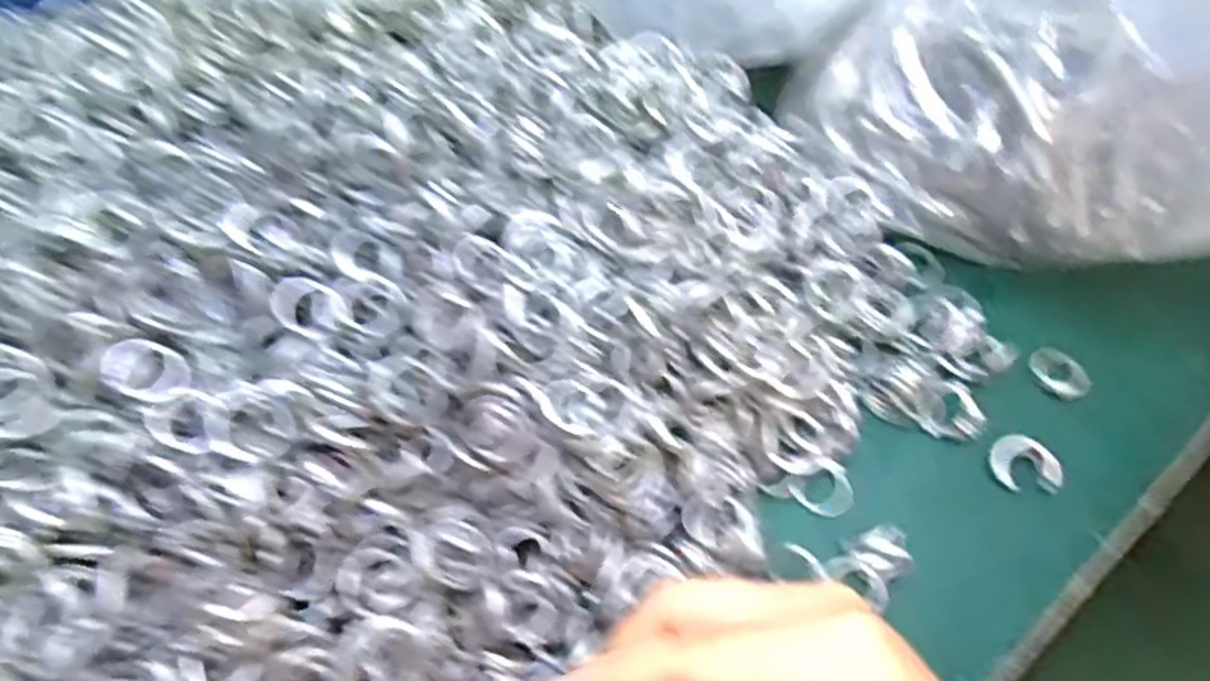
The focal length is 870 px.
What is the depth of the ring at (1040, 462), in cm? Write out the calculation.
Opposite edges: (988, 463), (1061, 464)
Actual span ≈ 3.2 cm
Apparent span = √((1061 − 988)² + (464 − 463)²) = 73 px
Distance = focal length × actual span / apparent span = 870 × 3.2 / 73 = 38.1 cm
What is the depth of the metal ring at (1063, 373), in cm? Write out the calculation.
Opposite edges: (1029, 356), (1088, 392)
Actual span ≈ 3.2 cm
Apparent span = √((1088 − 1029)² + (392 − 356)²) = 69 px
Distance = focal length × actual span / apparent span = 870 × 3.2 / 69 = 40.3 cm
